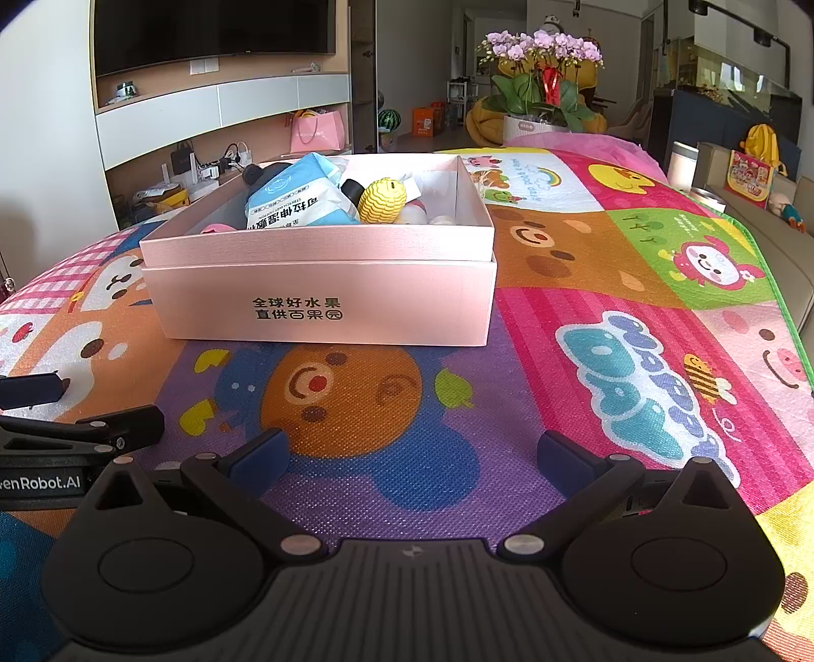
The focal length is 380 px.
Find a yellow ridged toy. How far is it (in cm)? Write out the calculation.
Position in the image: (382, 200)
Edges: (359, 200), (406, 200)
Apparent span = 406 - 359 = 47 px
Physical span ≈ 3.0 cm
Distance = focal length · physical span / apparent span = 380 · 3.0 / 47 = 24.3 cm
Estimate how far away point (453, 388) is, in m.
0.181
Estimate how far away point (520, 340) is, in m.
0.209
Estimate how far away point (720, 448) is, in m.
0.151
